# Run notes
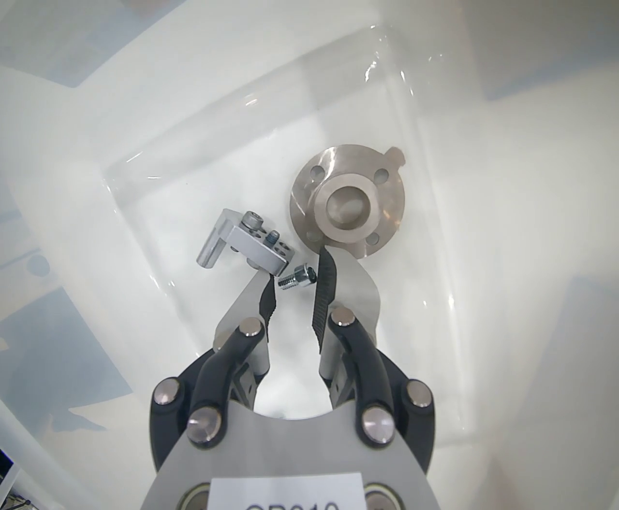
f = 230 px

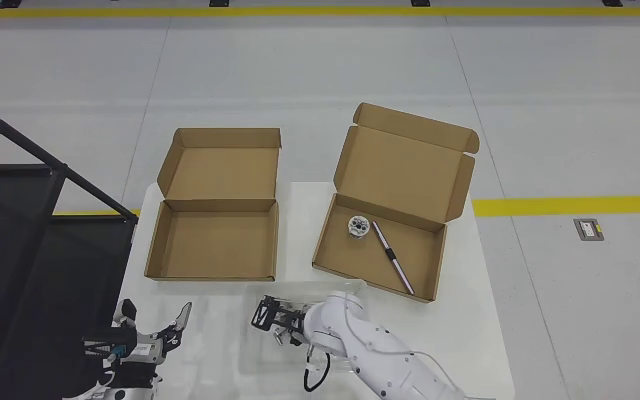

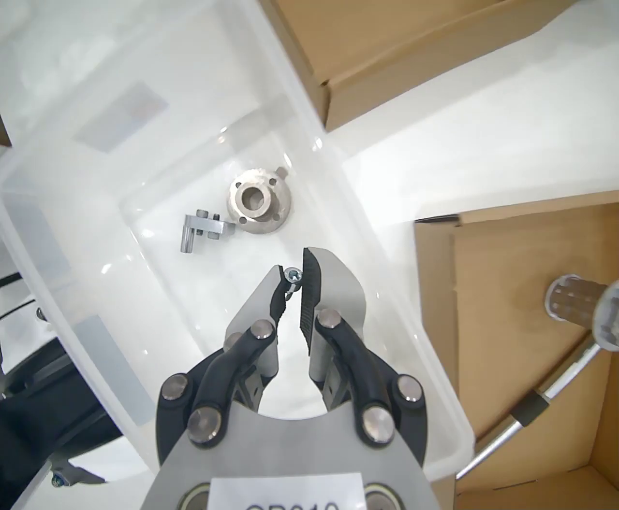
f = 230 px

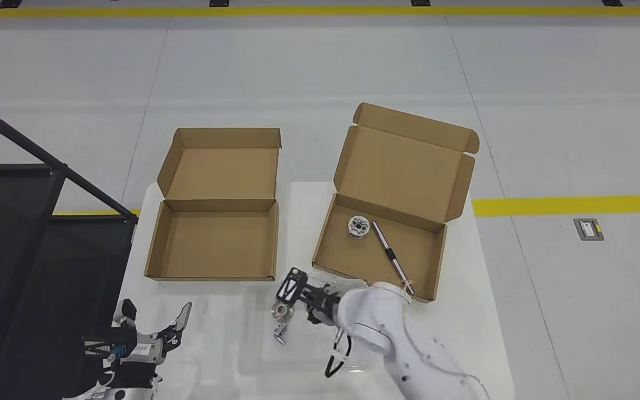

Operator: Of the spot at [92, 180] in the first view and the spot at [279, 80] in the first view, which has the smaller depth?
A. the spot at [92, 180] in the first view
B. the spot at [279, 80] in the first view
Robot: B.
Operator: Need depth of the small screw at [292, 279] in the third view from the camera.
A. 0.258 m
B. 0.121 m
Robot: B.
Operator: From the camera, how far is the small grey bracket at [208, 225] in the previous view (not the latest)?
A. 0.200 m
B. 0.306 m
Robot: A.
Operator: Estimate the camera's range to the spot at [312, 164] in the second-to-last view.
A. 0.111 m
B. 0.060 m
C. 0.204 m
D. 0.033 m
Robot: C.
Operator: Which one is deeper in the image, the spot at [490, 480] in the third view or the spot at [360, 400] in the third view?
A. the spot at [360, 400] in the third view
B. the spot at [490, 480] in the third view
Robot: B.
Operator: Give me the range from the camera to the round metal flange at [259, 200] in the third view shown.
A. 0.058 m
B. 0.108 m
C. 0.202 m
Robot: C.
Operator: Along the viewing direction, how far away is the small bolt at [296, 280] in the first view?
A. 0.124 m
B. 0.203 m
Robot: A.
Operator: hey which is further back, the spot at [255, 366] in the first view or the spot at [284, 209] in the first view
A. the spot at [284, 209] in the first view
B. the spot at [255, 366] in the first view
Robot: A.
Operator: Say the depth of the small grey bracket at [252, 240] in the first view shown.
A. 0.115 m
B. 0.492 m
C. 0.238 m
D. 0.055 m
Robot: A.
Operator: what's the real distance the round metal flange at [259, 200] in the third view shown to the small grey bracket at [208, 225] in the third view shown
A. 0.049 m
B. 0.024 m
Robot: A.
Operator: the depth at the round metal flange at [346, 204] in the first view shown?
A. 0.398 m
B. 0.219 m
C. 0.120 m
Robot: C.
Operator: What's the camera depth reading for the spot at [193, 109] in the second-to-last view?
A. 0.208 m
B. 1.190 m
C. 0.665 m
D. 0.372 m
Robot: A.
